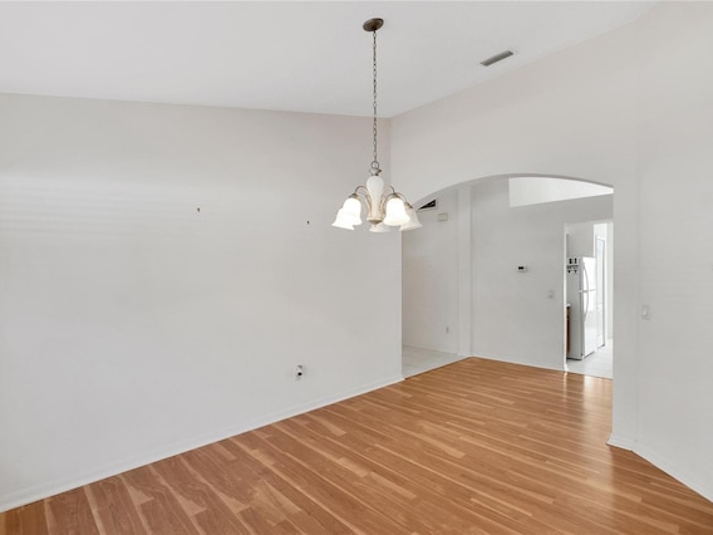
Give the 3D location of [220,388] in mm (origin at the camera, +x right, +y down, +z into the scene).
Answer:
(-1318, 1171, 3487)

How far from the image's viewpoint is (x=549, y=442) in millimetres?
3219

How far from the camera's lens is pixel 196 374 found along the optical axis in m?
3.34

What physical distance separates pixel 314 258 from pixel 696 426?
349 cm

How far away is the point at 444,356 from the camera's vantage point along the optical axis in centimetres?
643

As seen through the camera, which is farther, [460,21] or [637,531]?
[460,21]

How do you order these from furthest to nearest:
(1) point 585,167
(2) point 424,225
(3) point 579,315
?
(2) point 424,225, (3) point 579,315, (1) point 585,167

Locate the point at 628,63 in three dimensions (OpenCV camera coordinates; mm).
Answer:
(2253, -1692, 3017)

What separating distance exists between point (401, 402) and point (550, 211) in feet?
12.1

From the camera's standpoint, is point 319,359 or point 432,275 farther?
point 432,275

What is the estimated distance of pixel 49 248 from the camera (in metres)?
2.67

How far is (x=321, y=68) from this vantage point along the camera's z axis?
3043mm

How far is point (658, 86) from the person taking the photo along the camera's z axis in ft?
9.18

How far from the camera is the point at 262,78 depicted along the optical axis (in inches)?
121

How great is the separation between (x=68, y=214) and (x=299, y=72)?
2141mm

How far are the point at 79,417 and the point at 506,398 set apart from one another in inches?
167

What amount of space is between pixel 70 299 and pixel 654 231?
4560mm

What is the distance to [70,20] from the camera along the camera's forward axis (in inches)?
79.8

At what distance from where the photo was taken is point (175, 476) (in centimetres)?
284

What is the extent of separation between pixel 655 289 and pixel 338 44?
310cm

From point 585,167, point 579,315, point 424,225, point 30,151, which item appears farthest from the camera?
point 424,225

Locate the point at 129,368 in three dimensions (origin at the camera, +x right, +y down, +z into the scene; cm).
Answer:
(-189, 84, 300)
